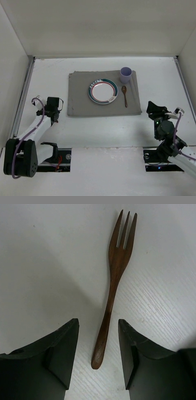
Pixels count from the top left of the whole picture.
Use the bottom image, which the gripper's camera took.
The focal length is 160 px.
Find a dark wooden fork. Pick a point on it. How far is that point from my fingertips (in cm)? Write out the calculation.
Where the fingertips would meet: pixel (100, 321), depth ≈ 14.9 cm
Dark wooden fork: pixel (112, 285), depth ≈ 16.2 cm
Ahead = object depth - fingertip depth = 16.2 - 14.9 = 1.3 cm
Right of the fingertips ≈ 1.2 cm
Down from the fingertips ≈ -3.5 cm
Total distance = √(ahead² + right² + down²) = √(1.3² + 1.2² + (-3.5)²) = 3.9 cm
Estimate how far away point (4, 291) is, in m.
0.159
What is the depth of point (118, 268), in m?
0.160
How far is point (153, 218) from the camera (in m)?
0.161
